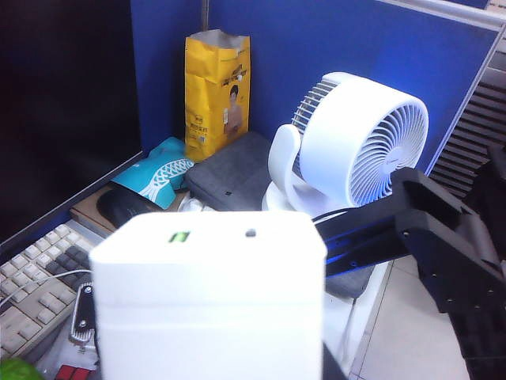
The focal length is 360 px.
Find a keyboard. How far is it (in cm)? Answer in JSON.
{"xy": [35, 310], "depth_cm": 54.3}
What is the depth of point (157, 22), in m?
0.732
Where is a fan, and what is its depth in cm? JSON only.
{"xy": [357, 130], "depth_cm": 49.4}
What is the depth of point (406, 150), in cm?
58.2
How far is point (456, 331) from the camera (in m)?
0.344
